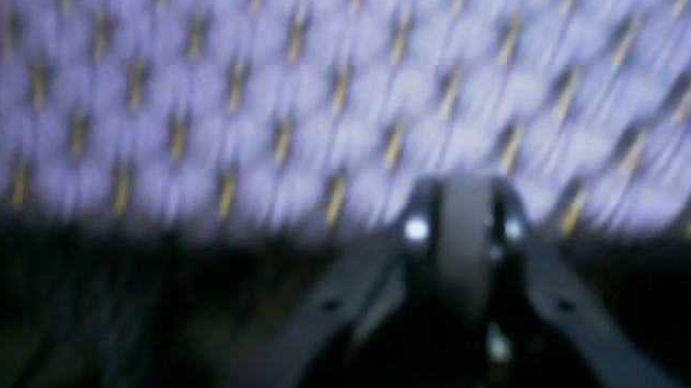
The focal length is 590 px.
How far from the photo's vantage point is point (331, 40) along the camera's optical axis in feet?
0.722

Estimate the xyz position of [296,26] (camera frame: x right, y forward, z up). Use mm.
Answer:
(-16, 226, 60)

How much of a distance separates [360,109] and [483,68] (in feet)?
0.146

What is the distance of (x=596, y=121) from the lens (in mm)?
184

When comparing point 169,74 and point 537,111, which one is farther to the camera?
point 169,74

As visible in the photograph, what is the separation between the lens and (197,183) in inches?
8.51

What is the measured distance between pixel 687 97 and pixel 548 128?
4.5 cm

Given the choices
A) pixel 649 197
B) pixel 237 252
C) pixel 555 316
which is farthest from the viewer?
pixel 237 252

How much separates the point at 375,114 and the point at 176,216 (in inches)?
3.02

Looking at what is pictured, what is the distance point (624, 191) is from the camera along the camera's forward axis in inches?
6.91

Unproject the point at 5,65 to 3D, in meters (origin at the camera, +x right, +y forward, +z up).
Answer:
(-0.125, 0.253, 0.047)

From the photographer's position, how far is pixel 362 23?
0.718 ft

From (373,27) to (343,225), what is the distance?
73 millimetres

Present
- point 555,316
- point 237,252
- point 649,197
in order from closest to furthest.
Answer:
point 555,316, point 649,197, point 237,252

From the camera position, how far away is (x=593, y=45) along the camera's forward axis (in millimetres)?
192

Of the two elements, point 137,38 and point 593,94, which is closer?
point 593,94

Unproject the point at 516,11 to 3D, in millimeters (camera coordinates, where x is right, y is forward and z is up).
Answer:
(60, 204, 63)

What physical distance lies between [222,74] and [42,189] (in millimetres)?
76

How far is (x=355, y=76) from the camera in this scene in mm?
213

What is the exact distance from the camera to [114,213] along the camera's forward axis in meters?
0.221

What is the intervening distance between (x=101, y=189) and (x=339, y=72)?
0.305ft

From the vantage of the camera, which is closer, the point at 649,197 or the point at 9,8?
the point at 649,197

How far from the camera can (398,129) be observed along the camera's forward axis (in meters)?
0.203
